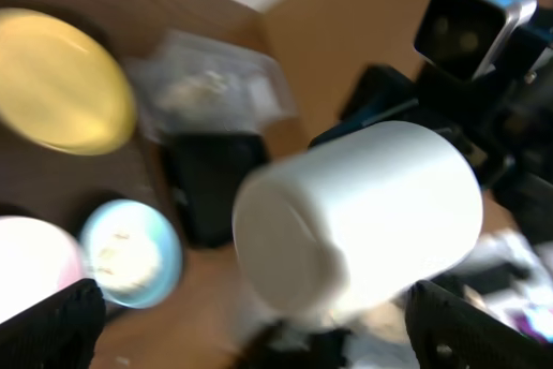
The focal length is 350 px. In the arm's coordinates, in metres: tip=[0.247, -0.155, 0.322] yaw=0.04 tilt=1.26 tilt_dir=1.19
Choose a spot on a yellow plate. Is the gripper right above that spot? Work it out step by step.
Yellow plate: pixel (46, 77)
Where the gripper would land: left of the image
Error right in the image ≈ -0.011 m, ignoring height (the point only appears right of the landing spot because of the viewpoint)
Error up in the image ≈ 0.310 m
Image right, in the arm's axes = (cos(yaw), sin(yaw)) = (cos(0.04), sin(0.04)) = (0.999, 0.040)
Image up, in the arm's axes = (-sin(yaw), cos(yaw)) = (-0.040, 0.999)
Move = error right × image right + error up × image up = -0.011 × (0.999, 0.040) + 0.310 × (-0.040, 0.999) = (-0.023, 0.309) m
Target = tip + move = (0.247, -0.155) + (-0.023, 0.309) = (0.224, 0.154) m
Distance to move = √((-0.023)² + 0.309²) = 0.310 m
Lined up (within 0.02 m)? 0.310 ≥ 0.02, so no
